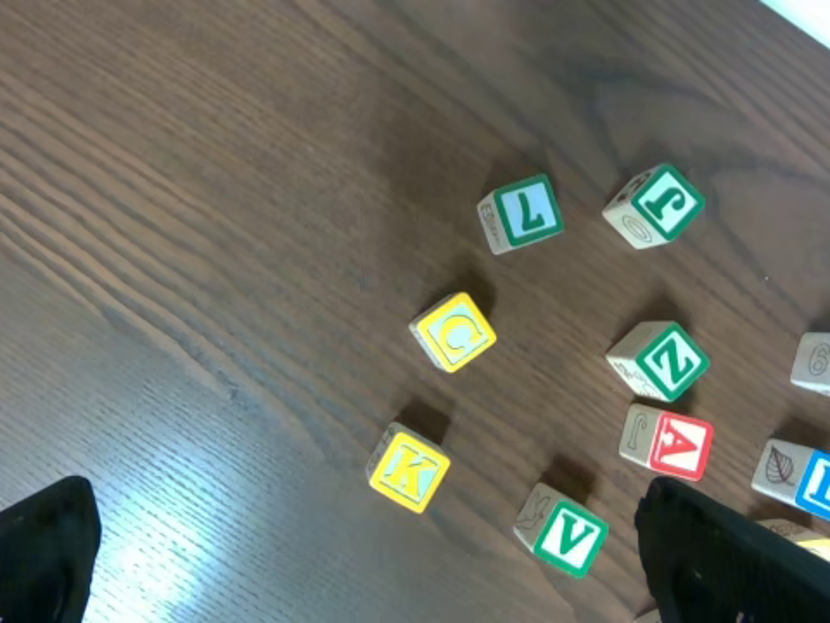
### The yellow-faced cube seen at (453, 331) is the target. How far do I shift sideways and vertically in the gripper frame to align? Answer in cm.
Move 4.4 centimetres to the right and 5.7 centimetres down.

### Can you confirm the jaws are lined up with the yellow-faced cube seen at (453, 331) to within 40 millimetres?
nope

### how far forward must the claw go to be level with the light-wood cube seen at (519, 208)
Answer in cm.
The light-wood cube seen at (519, 208): 20.3 centimetres.

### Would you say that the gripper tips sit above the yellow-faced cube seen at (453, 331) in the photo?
Nope.

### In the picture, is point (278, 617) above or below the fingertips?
Point (278, 617) appears below the fingertips in the picture.

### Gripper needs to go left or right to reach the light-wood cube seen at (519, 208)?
Confirmed: right.

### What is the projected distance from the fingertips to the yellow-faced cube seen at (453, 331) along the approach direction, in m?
0.172 metres.

